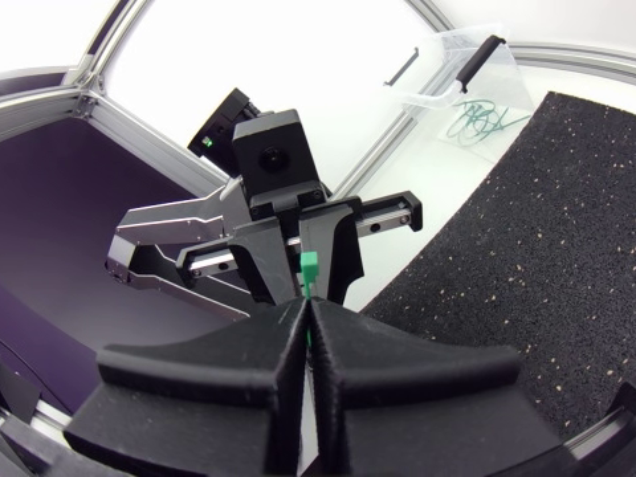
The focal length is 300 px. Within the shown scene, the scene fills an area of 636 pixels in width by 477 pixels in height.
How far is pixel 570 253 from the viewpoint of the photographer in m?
0.259

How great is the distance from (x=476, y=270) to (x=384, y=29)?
63.1 cm

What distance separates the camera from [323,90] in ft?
2.242

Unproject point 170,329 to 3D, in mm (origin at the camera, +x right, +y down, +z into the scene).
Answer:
(-789, 498, 1433)

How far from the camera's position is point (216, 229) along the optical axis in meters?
0.320

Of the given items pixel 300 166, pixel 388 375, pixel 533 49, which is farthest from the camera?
pixel 533 49

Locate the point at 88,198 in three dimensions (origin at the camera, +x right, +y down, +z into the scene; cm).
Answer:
(-146.8, -23.9, 150.4)

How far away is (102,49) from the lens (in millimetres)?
485

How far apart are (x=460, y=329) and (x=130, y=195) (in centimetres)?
217.2

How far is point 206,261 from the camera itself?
18.6cm

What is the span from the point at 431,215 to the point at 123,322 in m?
1.438

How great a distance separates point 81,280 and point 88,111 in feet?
3.359

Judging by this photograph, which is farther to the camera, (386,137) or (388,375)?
(386,137)

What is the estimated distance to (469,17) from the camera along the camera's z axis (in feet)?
1.690

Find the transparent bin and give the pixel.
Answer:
[471,85]

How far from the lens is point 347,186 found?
790 millimetres

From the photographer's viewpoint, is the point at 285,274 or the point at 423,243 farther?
the point at 423,243

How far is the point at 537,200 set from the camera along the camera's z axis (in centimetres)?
33.0
